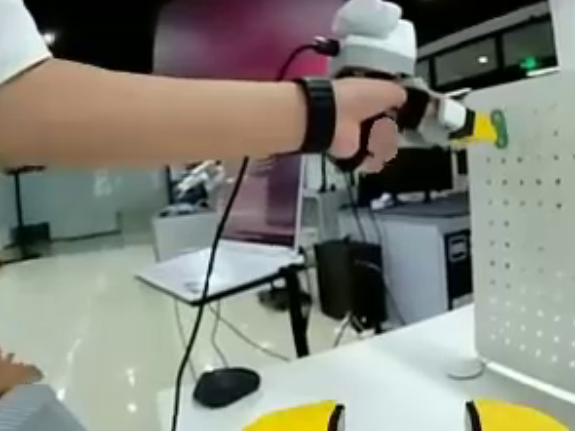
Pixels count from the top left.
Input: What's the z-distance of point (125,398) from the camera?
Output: 2.069m or so.
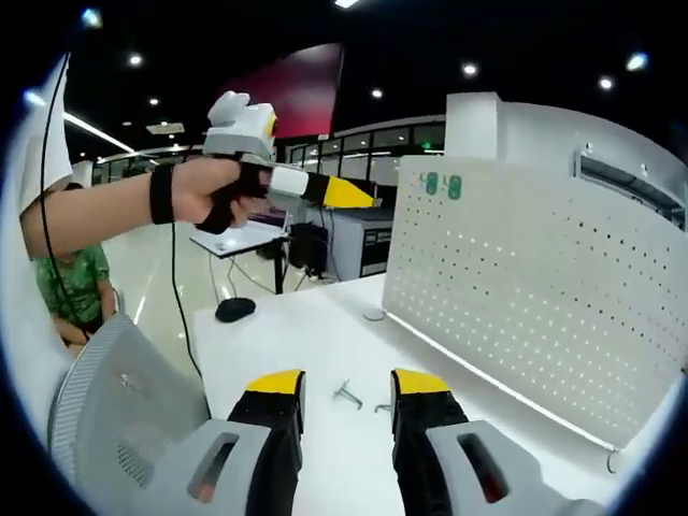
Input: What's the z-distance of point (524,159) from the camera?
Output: 1.801m or so.
